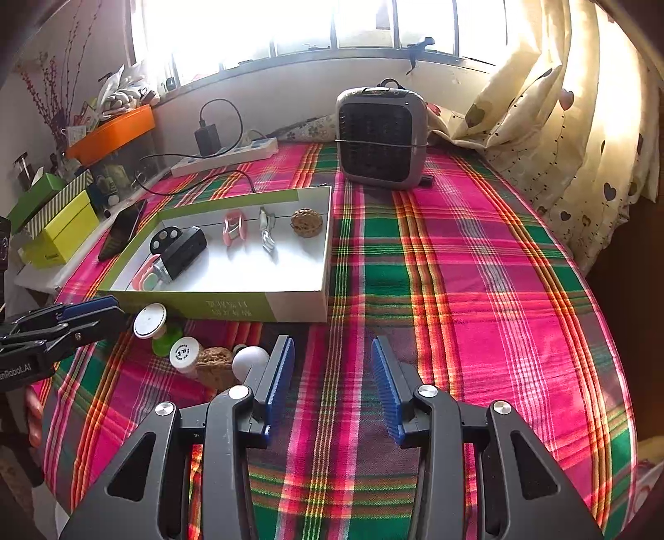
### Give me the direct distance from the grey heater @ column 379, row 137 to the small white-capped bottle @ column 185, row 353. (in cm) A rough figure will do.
30

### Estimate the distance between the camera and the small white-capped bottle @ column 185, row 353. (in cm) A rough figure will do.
15

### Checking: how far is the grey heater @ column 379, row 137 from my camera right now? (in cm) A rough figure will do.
27

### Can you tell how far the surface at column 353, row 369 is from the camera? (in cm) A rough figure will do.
16

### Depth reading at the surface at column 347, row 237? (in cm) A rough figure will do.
25

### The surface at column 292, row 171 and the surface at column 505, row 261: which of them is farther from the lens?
surface at column 292, row 171

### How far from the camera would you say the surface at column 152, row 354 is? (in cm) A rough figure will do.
17

